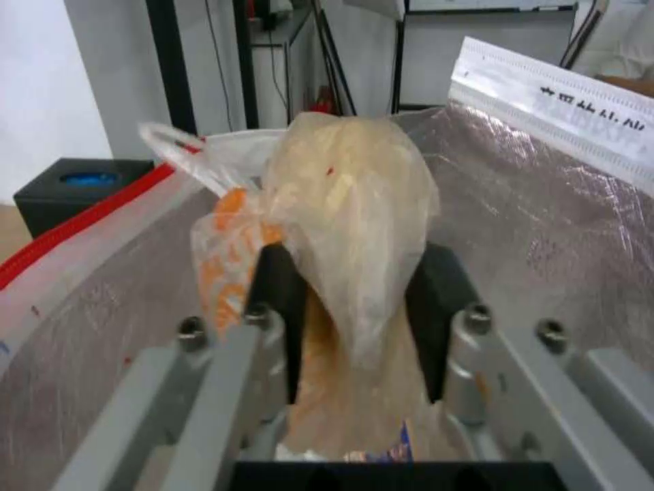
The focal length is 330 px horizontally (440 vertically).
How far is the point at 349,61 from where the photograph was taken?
9.166 feet

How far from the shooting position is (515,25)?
2643 millimetres

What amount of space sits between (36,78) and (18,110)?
8.1cm

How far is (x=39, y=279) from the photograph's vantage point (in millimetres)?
181

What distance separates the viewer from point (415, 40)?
2739mm

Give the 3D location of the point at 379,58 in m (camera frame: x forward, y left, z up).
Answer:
(2.774, -0.432, 1.178)

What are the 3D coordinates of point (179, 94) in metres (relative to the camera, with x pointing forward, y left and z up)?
(0.741, 0.335, 0.255)

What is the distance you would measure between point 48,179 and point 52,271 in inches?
23.57

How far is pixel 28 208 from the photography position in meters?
0.596

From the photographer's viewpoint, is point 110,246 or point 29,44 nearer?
point 110,246

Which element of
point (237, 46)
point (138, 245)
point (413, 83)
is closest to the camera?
point (138, 245)

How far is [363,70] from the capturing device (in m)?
2.820

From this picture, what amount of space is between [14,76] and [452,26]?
2833mm

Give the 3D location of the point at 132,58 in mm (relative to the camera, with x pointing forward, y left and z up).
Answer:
(708, 423, 304)

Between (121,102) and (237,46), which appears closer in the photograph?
(121,102)

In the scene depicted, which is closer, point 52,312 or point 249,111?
point 52,312

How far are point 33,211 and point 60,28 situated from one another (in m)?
0.249

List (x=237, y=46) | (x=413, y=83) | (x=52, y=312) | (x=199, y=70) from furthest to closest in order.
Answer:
(x=413, y=83), (x=237, y=46), (x=199, y=70), (x=52, y=312)

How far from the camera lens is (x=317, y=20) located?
2.284m

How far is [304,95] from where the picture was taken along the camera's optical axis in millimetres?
2301

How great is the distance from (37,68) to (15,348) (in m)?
0.648

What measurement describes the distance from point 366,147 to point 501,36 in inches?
125.28

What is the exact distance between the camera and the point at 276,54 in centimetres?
166.7
